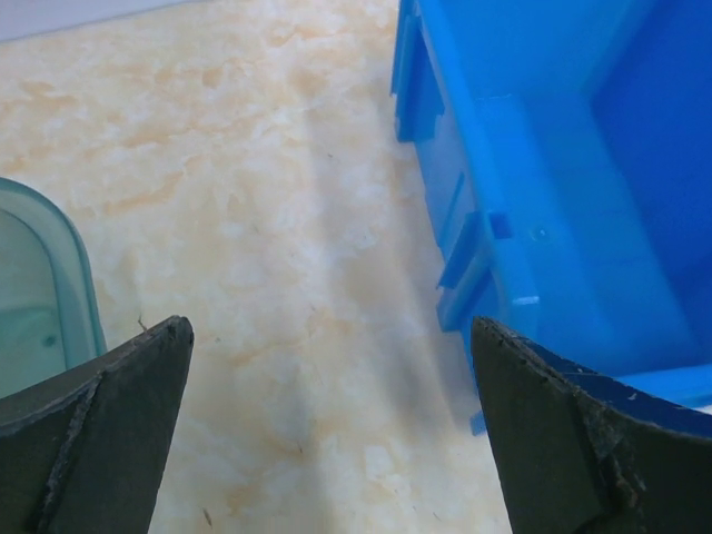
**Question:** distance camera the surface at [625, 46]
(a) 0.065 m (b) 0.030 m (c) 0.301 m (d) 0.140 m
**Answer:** (c)

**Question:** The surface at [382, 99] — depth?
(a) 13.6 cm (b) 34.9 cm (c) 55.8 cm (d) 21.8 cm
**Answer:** (b)

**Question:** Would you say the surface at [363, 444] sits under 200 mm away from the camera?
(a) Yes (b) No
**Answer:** (b)

